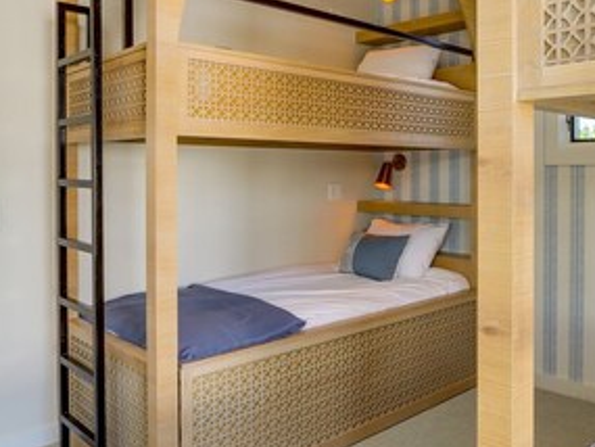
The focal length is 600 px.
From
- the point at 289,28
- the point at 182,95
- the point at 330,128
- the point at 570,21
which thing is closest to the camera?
the point at 570,21

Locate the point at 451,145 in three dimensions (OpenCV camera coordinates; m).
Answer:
(0.92, -0.46, 3.41)

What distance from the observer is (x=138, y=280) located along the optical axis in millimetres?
3650

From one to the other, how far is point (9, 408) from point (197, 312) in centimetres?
107

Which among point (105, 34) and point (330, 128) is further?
point (105, 34)

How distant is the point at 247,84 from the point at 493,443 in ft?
5.67

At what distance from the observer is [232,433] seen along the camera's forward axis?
2.66m

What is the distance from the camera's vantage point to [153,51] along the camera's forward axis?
2.30 metres

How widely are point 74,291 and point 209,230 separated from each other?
87 cm

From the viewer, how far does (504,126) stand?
1221mm

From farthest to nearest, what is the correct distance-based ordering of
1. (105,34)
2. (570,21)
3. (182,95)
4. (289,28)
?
(289,28)
(105,34)
(182,95)
(570,21)

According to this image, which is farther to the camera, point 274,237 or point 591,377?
point 274,237

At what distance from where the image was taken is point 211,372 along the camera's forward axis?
8.45 feet

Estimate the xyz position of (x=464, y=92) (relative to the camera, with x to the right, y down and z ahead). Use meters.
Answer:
(1.01, -0.79, 3.45)

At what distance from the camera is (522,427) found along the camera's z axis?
4.22ft

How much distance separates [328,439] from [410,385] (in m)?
0.60

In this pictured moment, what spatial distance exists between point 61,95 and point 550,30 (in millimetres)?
2461

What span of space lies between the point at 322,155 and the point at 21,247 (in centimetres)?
200

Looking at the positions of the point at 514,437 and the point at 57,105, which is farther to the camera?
the point at 57,105

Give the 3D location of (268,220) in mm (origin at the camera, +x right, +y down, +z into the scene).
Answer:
(-166, -37, 4166)

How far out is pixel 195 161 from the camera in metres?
3.81

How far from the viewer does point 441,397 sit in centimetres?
354

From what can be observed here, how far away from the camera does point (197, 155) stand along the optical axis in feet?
12.5
